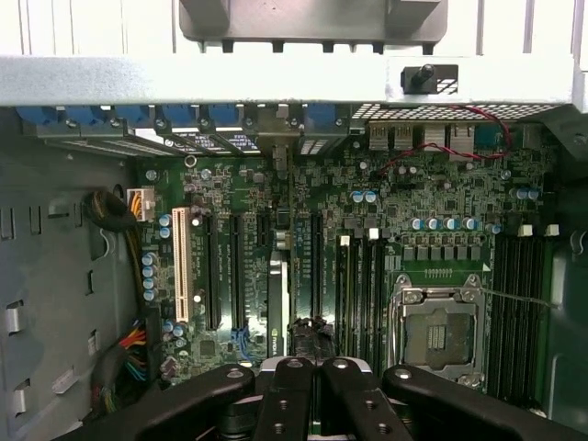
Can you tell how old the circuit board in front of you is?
No, I can't tell its age.

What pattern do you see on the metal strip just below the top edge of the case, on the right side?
It has a grid of small perforated holes.

Depth estimate for the motherboard seen at (x=441, y=197), please. Measure in cm.
27.7

Does the camera see the spot at pixel (x=552, y=127) at a greater distance than the spot at pixel (x=213, y=25)?
no

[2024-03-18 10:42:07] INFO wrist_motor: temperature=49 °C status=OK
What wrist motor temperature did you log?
49 °C

Which lies at a shorter distance from the camera: the spot at pixel (x=262, y=196) or the spot at pixel (x=281, y=246)?
spot at pixel (x=281, y=246)

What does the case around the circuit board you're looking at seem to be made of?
It seems to be made of sheet metal.

